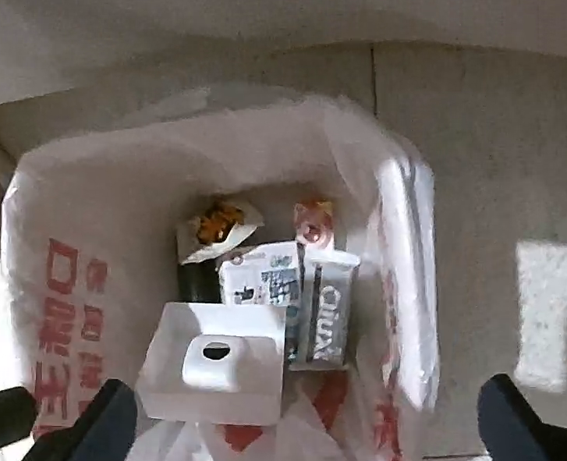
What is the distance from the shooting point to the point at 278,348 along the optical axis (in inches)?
13.23

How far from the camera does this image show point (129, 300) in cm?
34.7

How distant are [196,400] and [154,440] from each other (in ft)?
0.147

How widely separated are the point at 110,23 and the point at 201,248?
0.781 feet

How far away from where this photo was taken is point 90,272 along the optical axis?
1.010 ft

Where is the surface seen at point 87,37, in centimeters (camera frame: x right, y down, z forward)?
(-8.3, -8.1, 17.9)

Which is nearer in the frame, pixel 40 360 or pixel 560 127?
pixel 40 360

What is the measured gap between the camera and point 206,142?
225 millimetres

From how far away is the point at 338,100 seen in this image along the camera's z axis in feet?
0.657

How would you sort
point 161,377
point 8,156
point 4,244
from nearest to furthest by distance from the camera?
point 4,244 < point 161,377 < point 8,156

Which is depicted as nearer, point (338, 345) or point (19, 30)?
point (19, 30)

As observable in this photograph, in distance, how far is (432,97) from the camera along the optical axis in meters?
0.410

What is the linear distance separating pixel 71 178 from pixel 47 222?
3.2 centimetres

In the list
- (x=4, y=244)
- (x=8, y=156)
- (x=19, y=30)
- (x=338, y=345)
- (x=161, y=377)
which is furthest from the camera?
(x=8, y=156)

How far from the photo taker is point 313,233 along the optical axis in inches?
15.79

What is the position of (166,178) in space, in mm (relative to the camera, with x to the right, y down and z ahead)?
(-78, -35, 312)

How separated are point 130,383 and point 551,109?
0.430m

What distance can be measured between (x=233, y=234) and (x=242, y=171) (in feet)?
0.326

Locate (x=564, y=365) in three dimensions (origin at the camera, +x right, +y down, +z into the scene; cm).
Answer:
(26.8, 12.7, 39.0)

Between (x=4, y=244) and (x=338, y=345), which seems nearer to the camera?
(x=4, y=244)

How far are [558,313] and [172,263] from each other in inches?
13.96

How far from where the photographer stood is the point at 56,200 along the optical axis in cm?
26.5

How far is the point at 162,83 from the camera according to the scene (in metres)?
0.453
